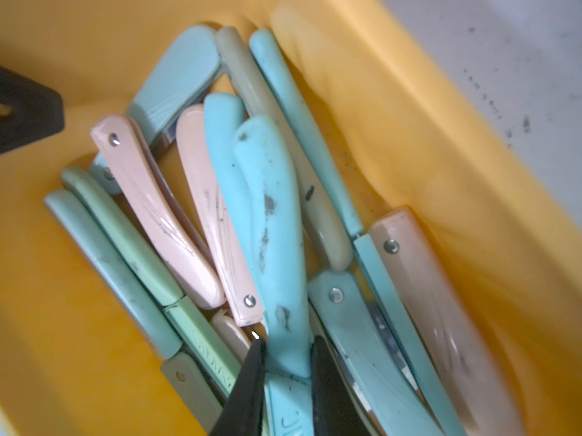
checking depth order, the spot at (61,225) or the spot at (423,362) nearer the camera?
The spot at (423,362) is closest.

If I'm looking through this camera, how far away is the blue knife located at (270,225), in centimetres?
Roughly 8.1 cm.

Give the depth of the spot at (114,87) relative to the camera. Measure in centimetres.
11.0 cm from the camera.

Check if the spot at (83,141) is closer to camera than the spot at (271,344). True or false?
false

